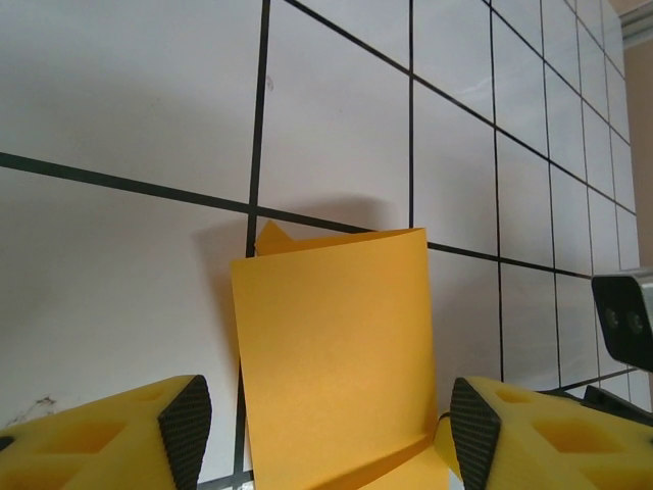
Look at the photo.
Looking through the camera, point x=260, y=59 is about 16.9 centimeters away.
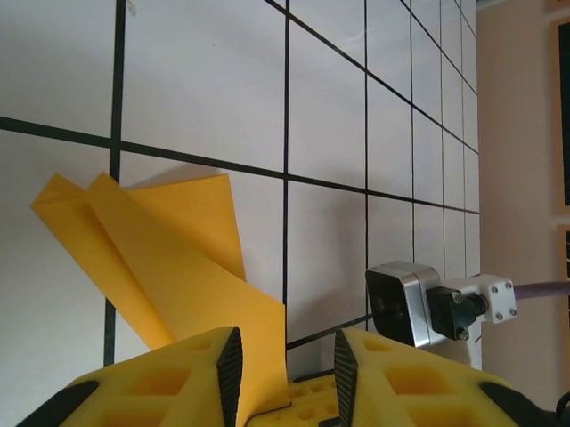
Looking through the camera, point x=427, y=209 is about 39.1 centimeters away.
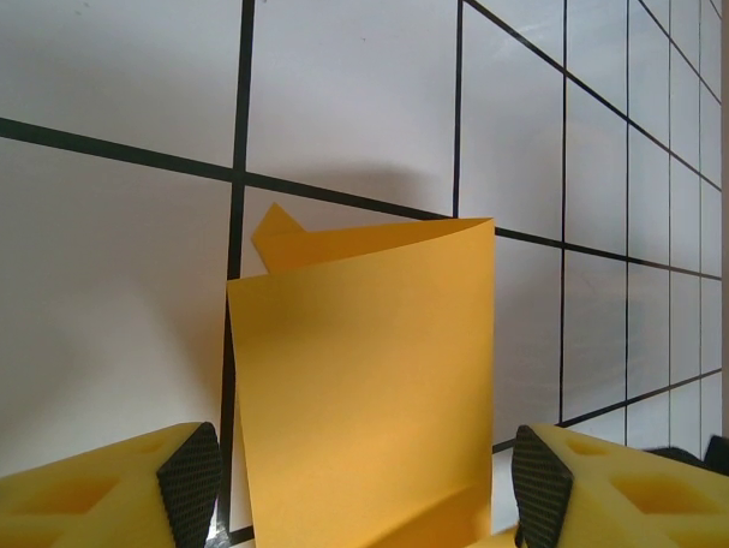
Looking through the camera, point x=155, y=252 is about 11.7 centimeters away.
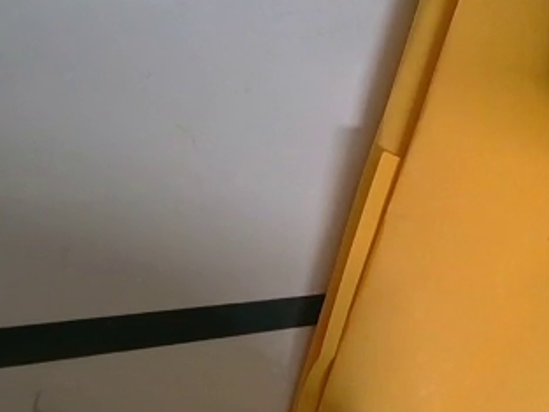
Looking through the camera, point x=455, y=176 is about 9.5 centimeters away.
